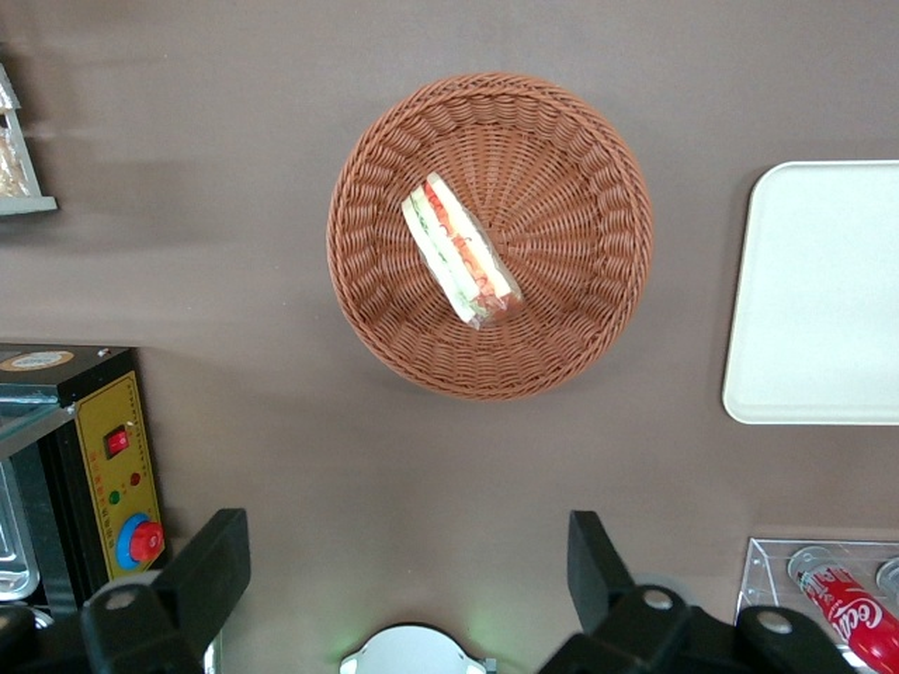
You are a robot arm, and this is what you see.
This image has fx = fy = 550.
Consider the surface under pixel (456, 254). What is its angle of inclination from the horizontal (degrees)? 43
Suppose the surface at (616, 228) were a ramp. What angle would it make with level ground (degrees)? 62
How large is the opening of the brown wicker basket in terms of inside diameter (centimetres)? 27.5
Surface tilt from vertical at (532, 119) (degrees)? 27
